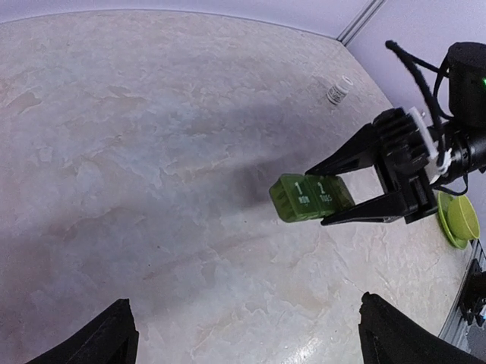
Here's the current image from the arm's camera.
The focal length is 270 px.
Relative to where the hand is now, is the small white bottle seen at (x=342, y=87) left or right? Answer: right
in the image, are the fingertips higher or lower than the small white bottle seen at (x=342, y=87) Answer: lower
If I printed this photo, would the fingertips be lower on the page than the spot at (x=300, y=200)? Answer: yes
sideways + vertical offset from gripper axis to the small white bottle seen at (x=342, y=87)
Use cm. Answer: 17.7 to the right, 4.7 up
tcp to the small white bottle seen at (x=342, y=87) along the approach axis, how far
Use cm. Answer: 40.6
